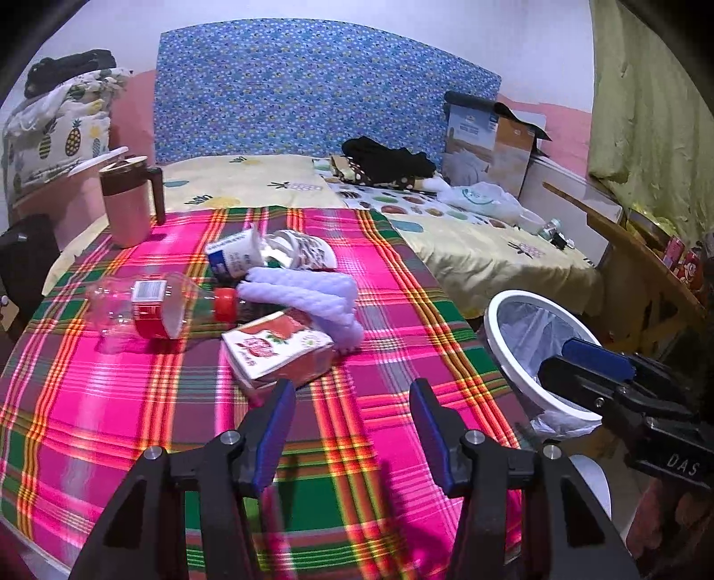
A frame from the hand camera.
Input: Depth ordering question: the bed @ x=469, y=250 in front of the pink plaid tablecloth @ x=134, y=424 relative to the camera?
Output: no
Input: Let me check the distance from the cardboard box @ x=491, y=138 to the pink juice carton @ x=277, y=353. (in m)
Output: Measured in 3D, the distance from the cardboard box @ x=491, y=138 to the pink juice carton @ x=277, y=353 is 1.307 meters.
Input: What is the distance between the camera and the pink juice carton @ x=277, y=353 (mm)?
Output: In this image, the depth of the pink juice carton @ x=277, y=353 is roughly 187 millimeters.
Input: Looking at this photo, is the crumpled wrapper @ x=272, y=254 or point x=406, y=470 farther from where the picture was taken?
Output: Of the crumpled wrapper @ x=272, y=254 and point x=406, y=470, the camera is farther from the crumpled wrapper @ x=272, y=254.
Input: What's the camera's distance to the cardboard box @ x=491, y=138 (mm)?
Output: The cardboard box @ x=491, y=138 lies at roughly 948 millimeters from the camera.
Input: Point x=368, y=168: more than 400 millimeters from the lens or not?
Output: yes
